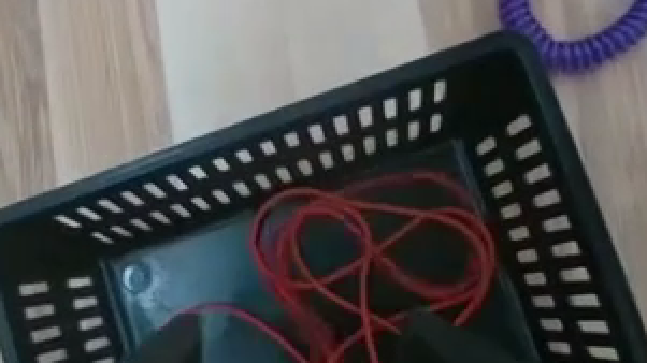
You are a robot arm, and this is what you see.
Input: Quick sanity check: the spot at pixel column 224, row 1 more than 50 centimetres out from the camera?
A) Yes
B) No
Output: B
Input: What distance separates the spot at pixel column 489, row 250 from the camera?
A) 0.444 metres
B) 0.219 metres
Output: B
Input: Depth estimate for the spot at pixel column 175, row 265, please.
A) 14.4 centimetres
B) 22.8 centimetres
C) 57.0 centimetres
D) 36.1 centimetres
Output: B
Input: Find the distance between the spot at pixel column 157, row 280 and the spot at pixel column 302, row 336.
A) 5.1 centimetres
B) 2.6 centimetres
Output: A
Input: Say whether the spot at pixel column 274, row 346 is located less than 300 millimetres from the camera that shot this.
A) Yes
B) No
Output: A
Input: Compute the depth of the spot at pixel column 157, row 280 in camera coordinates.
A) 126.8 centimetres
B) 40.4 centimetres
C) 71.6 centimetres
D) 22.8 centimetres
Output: D
